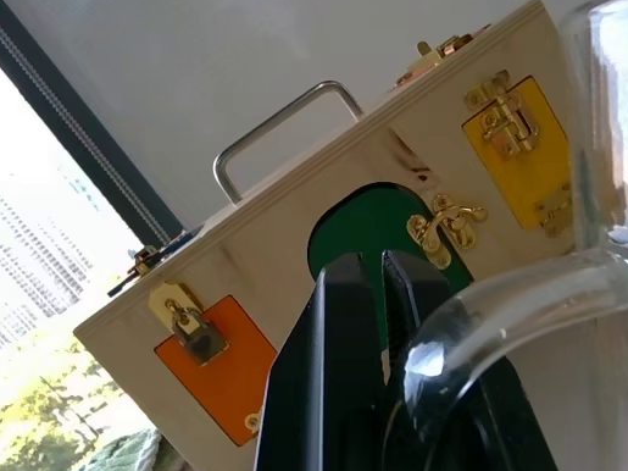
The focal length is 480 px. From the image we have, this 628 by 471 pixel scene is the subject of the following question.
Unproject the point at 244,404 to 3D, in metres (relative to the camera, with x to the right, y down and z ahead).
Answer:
(-0.033, 0.080, 0.230)

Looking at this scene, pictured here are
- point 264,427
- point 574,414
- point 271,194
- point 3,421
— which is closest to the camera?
point 264,427

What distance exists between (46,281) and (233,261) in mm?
838

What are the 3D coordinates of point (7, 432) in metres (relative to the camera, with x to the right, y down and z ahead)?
(-0.564, 0.364, 0.903)

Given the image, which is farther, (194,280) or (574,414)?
(194,280)

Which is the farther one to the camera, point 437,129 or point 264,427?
point 437,129

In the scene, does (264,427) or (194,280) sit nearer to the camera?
(264,427)

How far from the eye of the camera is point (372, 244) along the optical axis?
0.226 m

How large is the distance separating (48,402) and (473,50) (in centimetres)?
97.9

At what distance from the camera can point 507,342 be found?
2.58 inches

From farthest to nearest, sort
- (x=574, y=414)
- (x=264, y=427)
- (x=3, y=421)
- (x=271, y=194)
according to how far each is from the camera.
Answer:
1. (x=3, y=421)
2. (x=271, y=194)
3. (x=574, y=414)
4. (x=264, y=427)

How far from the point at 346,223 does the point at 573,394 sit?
114 mm

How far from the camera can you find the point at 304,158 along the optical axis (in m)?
0.231

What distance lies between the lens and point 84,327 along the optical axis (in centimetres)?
21.8

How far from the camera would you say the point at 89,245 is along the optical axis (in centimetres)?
92.5

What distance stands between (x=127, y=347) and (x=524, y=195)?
0.662 ft

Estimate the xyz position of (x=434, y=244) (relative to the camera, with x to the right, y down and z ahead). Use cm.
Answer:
(5.8, 0.4, 22.9)

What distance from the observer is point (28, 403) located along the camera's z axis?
907 millimetres

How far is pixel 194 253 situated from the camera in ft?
0.719

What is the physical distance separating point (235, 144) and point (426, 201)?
0.353 ft

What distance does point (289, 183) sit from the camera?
218mm

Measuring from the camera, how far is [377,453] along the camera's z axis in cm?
6.2

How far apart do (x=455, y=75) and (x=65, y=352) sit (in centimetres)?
92.5
